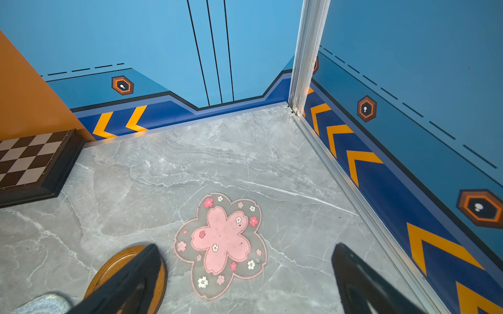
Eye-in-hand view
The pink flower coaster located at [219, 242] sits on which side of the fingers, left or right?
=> left
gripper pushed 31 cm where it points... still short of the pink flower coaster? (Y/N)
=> N
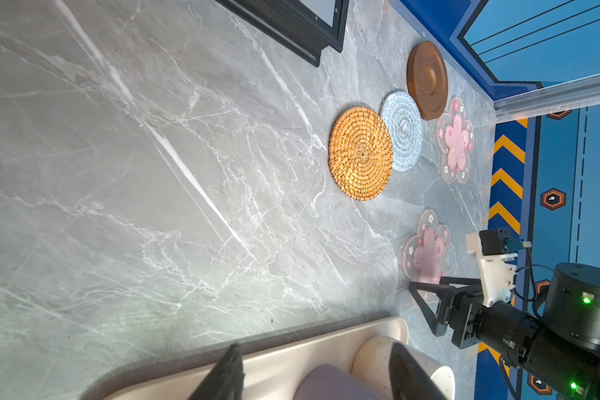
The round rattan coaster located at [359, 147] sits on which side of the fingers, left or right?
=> right
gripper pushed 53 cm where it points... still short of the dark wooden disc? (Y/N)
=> N
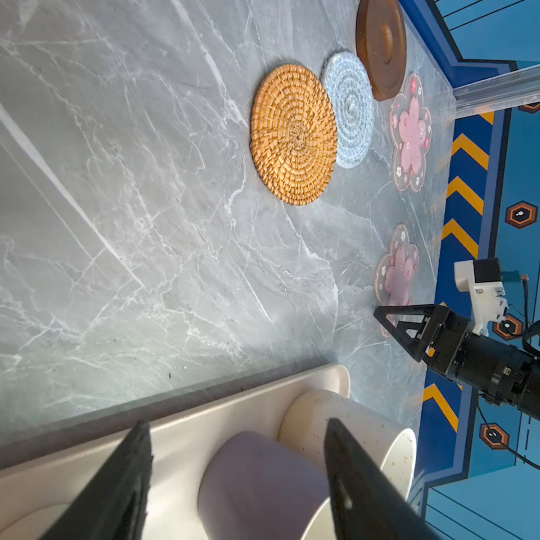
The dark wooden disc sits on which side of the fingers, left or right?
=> right
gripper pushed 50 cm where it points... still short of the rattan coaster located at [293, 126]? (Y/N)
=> N
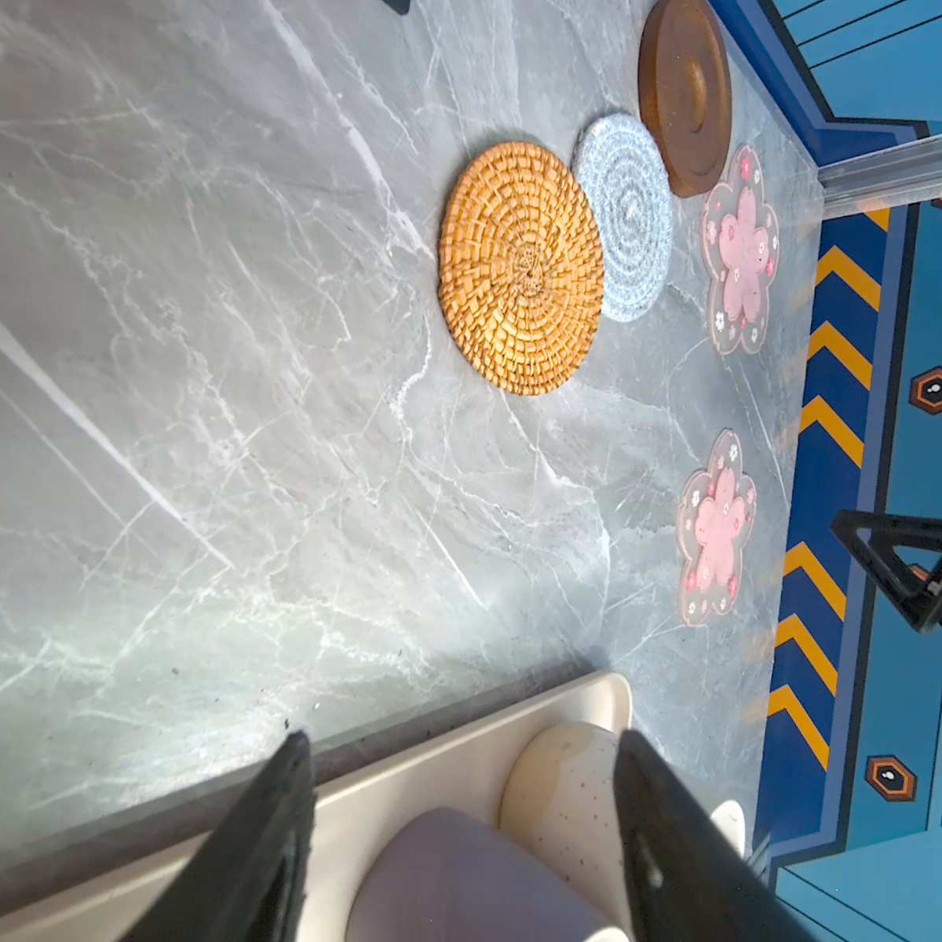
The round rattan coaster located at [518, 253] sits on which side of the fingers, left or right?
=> right
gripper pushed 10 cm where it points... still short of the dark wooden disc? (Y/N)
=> Y
